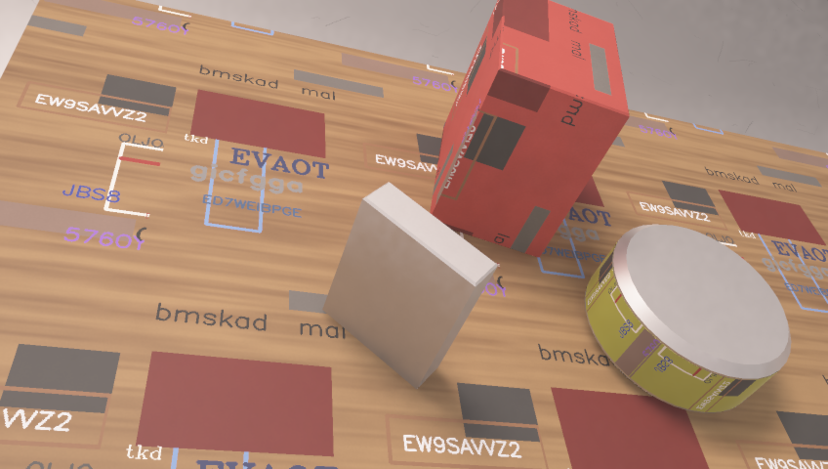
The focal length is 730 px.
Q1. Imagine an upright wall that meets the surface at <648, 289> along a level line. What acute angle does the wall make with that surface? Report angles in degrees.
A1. 90°

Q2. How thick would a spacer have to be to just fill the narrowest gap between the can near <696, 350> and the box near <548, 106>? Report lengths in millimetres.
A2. 25 mm

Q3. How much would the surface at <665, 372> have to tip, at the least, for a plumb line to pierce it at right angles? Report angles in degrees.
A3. 90°

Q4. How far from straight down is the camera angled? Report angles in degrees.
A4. 48°

